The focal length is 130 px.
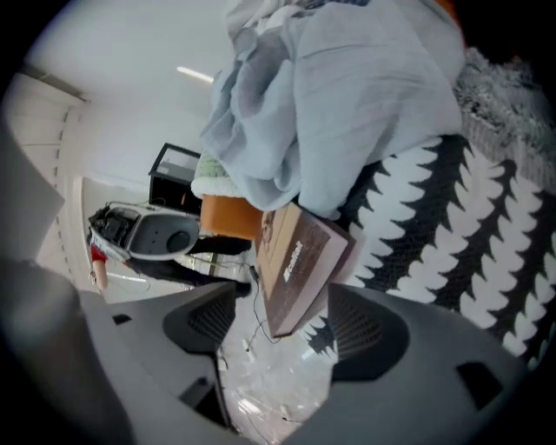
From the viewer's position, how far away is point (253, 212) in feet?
1.16

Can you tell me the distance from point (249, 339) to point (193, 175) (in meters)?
1.68

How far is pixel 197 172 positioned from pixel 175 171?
3.863 ft

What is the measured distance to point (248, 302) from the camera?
1063mm

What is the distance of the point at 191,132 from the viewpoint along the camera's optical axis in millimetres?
1264

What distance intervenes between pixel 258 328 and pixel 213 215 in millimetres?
1039

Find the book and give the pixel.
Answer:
(301, 257)

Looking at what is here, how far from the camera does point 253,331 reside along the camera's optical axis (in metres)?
0.92

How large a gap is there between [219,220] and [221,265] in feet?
5.79

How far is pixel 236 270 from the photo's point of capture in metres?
1.34

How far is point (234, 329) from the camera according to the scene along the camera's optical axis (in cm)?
121.2

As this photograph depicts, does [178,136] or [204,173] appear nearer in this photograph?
[204,173]

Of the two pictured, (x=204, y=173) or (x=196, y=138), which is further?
(x=196, y=138)

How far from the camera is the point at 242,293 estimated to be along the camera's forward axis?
43.10 inches

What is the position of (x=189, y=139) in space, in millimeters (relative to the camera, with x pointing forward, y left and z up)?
(1307, 1105, 1030)

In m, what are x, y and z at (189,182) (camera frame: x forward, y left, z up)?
(1.087, 0.838, 0.374)

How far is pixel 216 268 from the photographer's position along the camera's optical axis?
200.7 centimetres
